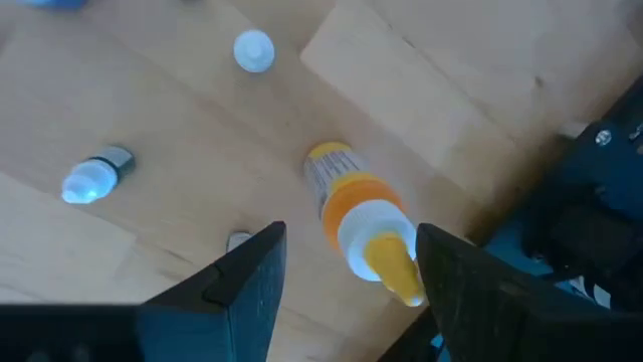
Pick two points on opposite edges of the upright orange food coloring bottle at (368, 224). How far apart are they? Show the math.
True size ≈ 3.1 cm
Endpoints: (332, 246), (401, 206)
Size in the image = √((401 − 332)² + (246 − 206)²) = 80 px
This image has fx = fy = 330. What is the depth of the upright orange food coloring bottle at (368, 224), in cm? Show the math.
Distance = focal length × true size / size in the image = 330 × 3.1 / 80 = 12.8 cm
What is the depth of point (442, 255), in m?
0.084
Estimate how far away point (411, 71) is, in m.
0.191
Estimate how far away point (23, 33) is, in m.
0.153
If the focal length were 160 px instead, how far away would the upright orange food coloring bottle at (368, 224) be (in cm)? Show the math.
Distance = focal length × true size / size in the image = 160 × 3.1 / 80 = 6.2 cm
